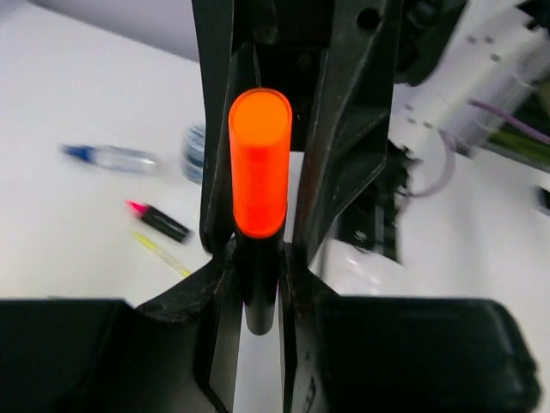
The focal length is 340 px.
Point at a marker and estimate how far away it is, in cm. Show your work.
Location: (146, 212)
Endpoints: (126, 201), (186, 237)
Size in pixels = sqrt((186 - 126)^2 + (237 - 201)^2) = 70 px
Actual size ≈ 10.3 cm
Distance = focal length * actual size / size in pixels = 340 * 10.3 / 70 = 50.0 cm
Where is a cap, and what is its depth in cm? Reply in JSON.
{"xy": [260, 114], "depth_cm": 8.0}
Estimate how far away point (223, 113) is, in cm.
12.0
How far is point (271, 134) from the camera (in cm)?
7.8
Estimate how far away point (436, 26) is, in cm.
22.6
